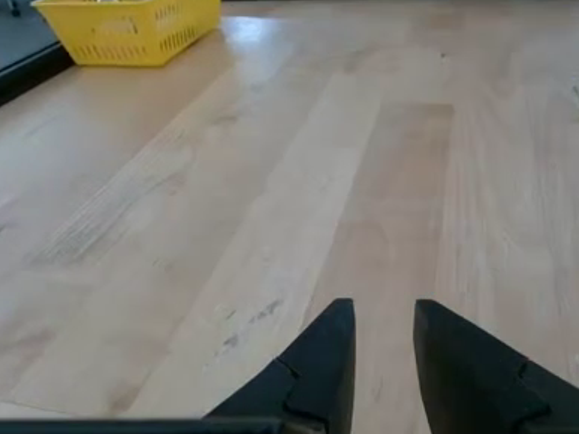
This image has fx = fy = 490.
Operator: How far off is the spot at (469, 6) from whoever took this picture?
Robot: About 490 mm
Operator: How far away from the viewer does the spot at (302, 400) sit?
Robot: About 62 mm
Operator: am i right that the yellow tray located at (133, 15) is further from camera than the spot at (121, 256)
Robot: Yep
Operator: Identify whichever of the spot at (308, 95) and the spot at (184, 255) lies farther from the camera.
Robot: The spot at (308, 95)
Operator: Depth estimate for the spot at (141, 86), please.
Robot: About 409 mm
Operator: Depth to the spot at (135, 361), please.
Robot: About 180 mm
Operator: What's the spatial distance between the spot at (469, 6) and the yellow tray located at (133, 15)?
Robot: About 326 mm
